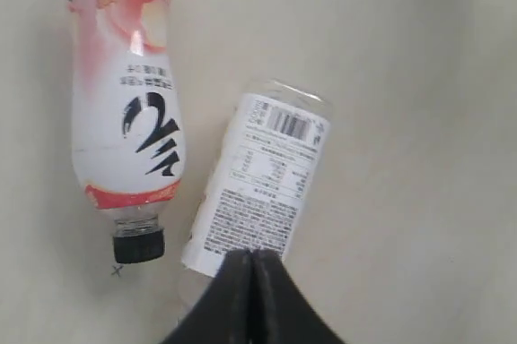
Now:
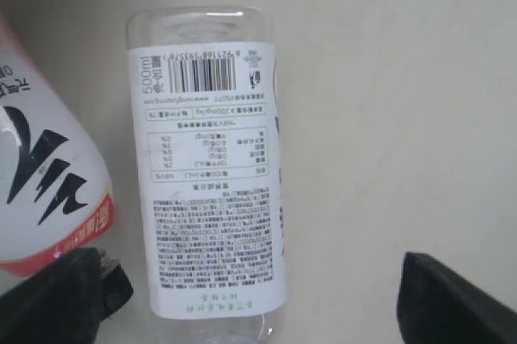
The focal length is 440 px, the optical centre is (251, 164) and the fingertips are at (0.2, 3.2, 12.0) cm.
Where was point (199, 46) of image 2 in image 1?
[294, 108]
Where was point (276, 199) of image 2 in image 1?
[298, 219]
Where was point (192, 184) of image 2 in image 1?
[254, 187]
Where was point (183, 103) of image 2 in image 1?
[270, 136]
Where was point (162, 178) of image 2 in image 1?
[237, 176]
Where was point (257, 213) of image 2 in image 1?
[285, 222]
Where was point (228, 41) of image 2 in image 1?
[310, 112]
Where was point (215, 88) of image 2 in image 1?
[293, 135]
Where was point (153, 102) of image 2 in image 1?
[252, 128]
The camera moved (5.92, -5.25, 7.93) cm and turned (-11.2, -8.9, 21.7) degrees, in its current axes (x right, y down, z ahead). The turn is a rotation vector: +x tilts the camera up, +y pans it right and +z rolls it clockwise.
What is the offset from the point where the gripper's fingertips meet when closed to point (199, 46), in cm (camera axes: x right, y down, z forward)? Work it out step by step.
Match in image 1: (294, 108)
Lens distortion: small
Without the rotation = (294, 108) rotated by (11.2, 8.9, -21.7) degrees = (324, -10)
Disparity in x = 324 - 199 = 125 px
Pixels from centre = 324 - 251 = 73 px
Depth = (focal length * move right - pixels from centre * move ahead) / disparity = (440 * 5.92 - 73 * 7.93) / 125 = (2604.8 - 578.89) / 125 = 2025.91 / 125 = 16.2 cm
Right of the camera = (x - centre x) * depth / focal length = (199 - 251) * 16.2 / 440 = -1.9 cm
Down from the camera = (y - centre y) * depth / focal length = (46 - 164) * 16.2 / 440 = -4.3 cm
Offset = (right, down, depth) - fingertips = (-1.9, -4.3, 16.2) - (0.2, 3.2, 12.0) = (-2.1, -7.5, 4.2) cm
Between the fingers? no
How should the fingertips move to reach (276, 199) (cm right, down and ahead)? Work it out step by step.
Match in image 1: (298, 219)
Lens distortion: small
Without the rotation = (298, 219) rotated by (11.2, 8.9, -21.7) degrees = (369, 100)
Disparity in y = 100 - 199 = -99 px
Pixels from centre = 100 - 164 = -64 px
Depth = (focal length * move down - pixels from centre * move ahead) / disparity = (440 * (-5.25) - (-64) * 7.93) / (-99) = (-2310 - (-507.52)) / (-99) = -1802.48 / (-99) = 18.2 cm
Right of the camera = (x - centre x) * depth / focal length = (276 - 251) * 18.2 / 440 = 1.0 cm
Down from the camera = (y - centre y) * depth / focal length = (199 - 164) * 18.2 / 440 = 1.4 cm
Offset = (right, down, depth) - fingertips = (1.0, 1.4, 18.2) - (0.2, 3.2, 12.0) = (0.8, -1.8, 6.2) cm
Between the fingers? no
